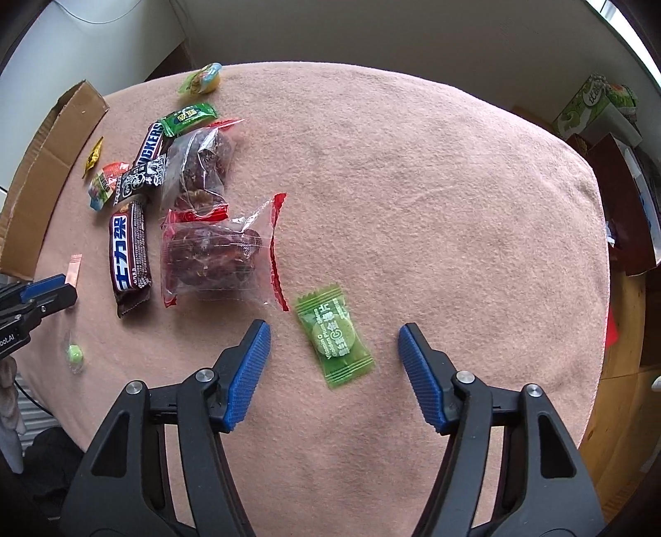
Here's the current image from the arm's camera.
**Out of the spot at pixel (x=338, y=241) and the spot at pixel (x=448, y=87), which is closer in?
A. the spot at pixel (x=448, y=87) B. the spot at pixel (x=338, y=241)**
B

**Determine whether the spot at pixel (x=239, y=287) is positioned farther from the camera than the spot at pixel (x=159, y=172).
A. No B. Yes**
A

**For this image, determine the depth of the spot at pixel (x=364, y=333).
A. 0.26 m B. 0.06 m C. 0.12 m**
C

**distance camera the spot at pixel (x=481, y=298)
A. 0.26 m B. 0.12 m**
B

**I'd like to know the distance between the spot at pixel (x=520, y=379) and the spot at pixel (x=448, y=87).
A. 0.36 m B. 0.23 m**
B

